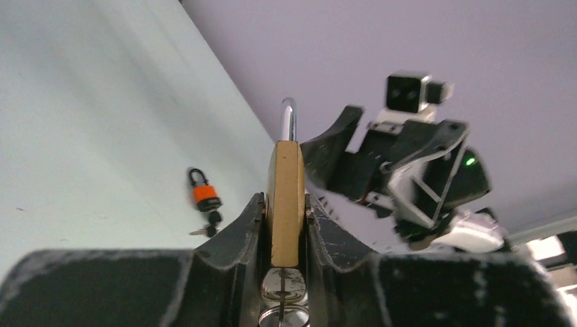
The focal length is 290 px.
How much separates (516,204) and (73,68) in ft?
3.11

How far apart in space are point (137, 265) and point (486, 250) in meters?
0.57

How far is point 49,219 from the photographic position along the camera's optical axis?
0.34 m

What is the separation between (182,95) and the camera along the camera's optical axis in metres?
0.62

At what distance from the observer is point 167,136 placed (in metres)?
0.54

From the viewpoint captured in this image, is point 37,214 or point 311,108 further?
point 311,108

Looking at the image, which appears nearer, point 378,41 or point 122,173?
point 122,173

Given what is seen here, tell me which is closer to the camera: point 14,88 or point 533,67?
point 14,88

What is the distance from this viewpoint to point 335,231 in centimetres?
9.3

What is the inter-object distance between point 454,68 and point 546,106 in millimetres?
200

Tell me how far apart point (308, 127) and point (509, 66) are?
1.563 feet

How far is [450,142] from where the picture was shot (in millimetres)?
249

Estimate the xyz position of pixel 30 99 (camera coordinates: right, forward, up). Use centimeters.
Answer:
(-34.6, 38.5, 8.6)

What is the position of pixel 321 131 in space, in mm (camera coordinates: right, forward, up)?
(85, 815, 89)

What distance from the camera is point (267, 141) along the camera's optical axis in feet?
2.62

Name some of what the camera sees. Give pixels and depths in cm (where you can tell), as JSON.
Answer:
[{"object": "silver key", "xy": [284, 285]}, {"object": "padlock", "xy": [286, 170], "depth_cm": 10.9}]

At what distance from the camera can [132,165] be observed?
1.489 ft

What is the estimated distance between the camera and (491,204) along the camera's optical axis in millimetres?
716
